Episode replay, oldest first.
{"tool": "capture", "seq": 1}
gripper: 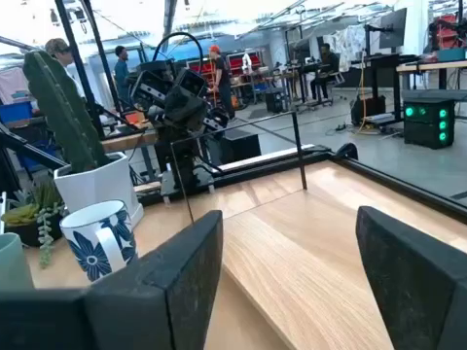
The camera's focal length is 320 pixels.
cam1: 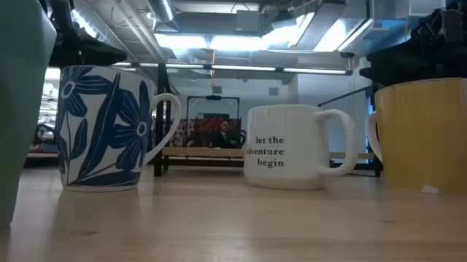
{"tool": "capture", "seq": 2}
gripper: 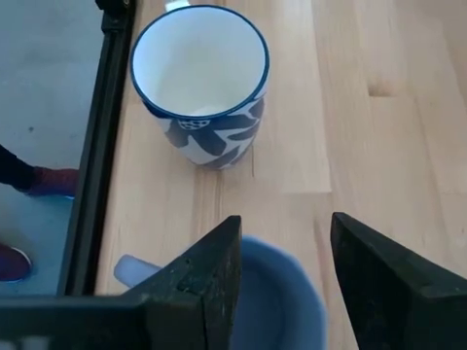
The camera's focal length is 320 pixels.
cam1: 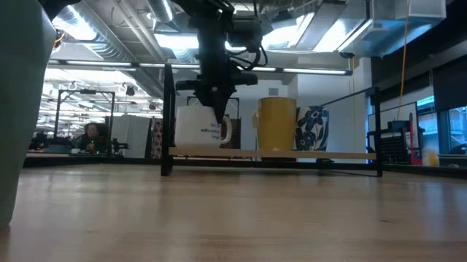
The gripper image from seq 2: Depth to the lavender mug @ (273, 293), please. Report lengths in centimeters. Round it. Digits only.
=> 24
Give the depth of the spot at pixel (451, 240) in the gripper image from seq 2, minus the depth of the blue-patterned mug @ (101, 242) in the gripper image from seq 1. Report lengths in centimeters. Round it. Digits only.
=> -16
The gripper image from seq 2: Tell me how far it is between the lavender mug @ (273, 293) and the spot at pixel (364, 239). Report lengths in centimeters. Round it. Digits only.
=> 18
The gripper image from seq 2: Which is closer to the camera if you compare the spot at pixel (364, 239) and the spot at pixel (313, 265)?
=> spot at pixel (364, 239)
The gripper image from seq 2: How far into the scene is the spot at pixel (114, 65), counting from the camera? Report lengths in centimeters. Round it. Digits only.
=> 32
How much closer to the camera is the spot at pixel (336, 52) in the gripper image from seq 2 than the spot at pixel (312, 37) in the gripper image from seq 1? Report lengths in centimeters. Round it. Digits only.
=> 510
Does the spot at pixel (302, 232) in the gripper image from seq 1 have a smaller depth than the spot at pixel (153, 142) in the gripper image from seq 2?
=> No
